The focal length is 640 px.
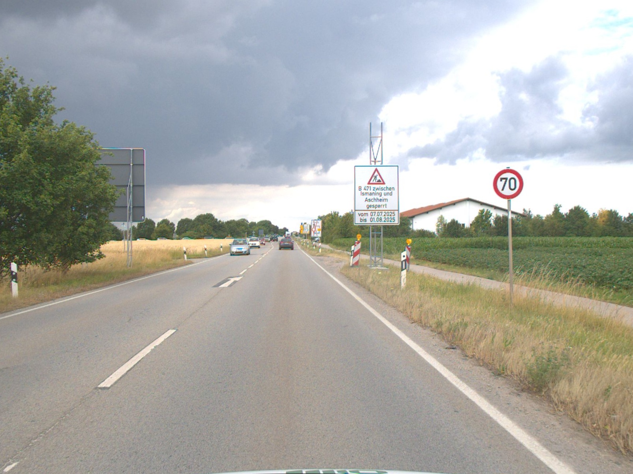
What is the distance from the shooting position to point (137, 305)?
14.2m

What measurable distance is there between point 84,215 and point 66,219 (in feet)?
11.1

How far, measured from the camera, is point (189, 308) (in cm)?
1336

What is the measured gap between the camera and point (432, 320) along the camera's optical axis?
10971 millimetres

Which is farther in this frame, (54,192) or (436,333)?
(54,192)

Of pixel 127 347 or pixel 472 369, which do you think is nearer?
pixel 472 369

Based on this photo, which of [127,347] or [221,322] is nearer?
[127,347]

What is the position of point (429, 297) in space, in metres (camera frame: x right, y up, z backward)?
(2.39, -1.22, -13.60)

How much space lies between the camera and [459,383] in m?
6.72

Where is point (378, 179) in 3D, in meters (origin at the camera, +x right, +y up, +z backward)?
(2.73, 2.41, -27.98)

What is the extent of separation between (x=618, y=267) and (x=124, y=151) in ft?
74.5

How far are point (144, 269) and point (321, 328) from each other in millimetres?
20332

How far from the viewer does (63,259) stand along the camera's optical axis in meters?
24.6

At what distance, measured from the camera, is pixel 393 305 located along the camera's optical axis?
1409 cm

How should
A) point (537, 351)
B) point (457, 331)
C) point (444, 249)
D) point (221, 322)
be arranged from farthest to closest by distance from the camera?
point (444, 249)
point (221, 322)
point (457, 331)
point (537, 351)

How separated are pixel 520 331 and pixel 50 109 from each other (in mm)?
17616

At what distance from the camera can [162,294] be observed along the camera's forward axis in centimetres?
1688

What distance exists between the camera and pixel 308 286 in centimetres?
1947

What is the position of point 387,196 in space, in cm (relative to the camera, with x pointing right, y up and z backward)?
(308, 167, -2796)

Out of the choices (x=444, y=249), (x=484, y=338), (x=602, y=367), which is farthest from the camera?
(x=444, y=249)

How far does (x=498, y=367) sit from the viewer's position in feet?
24.2

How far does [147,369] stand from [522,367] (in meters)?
4.14

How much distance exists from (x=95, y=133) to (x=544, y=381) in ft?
60.6
